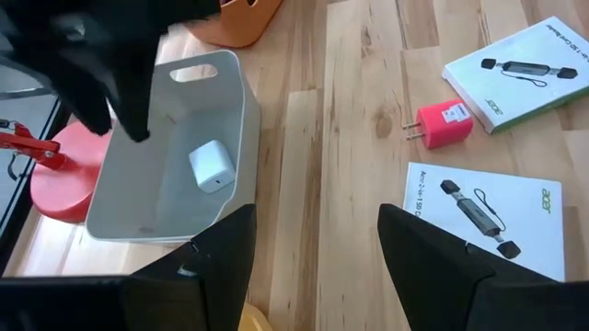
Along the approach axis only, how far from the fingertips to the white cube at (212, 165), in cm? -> roughly 21.0 cm
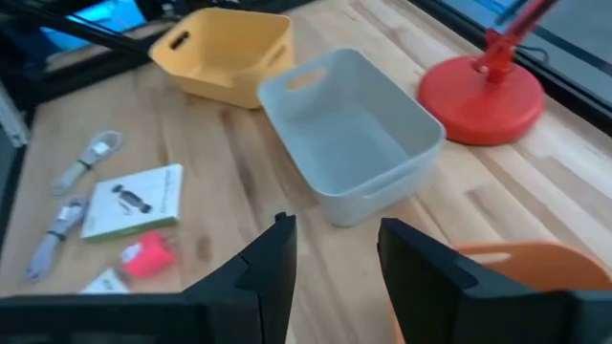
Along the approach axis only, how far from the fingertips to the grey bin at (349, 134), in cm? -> roughly 30.9 cm
